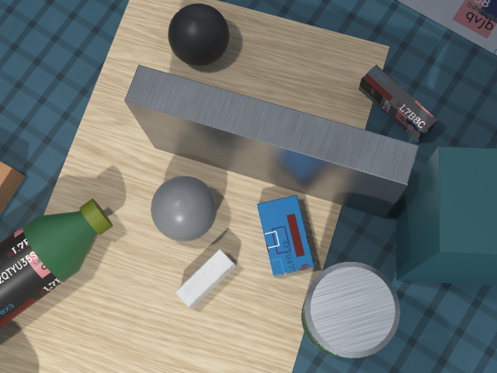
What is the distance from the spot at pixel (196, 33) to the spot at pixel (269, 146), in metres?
0.154

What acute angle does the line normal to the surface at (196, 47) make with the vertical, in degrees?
50

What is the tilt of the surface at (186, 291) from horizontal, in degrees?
0

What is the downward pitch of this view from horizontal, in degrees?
76

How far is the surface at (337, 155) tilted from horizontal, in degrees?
0

